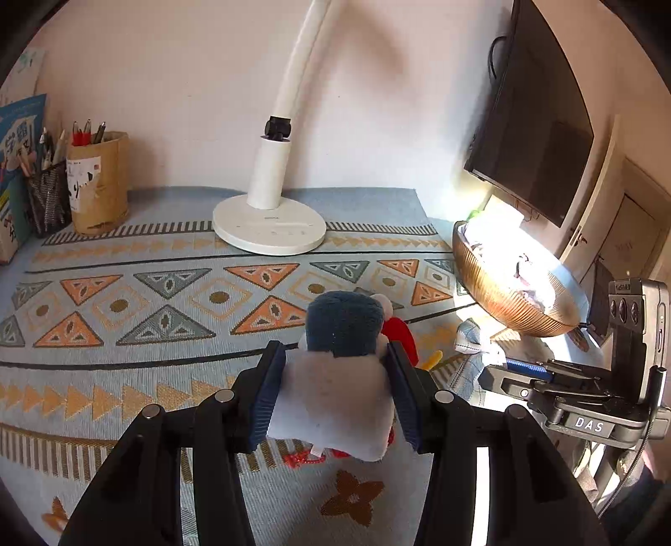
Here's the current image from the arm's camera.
| the surface at x=232, y=139 camera range | 33 cm |
| the plush toy depth estimate | 9 cm |
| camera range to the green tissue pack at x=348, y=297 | can't see any green tissue pack |
| the desk at x=126, y=235 range from camera | 24 cm |
| estimated depth of the surface at x=438, y=368 | 22 cm |
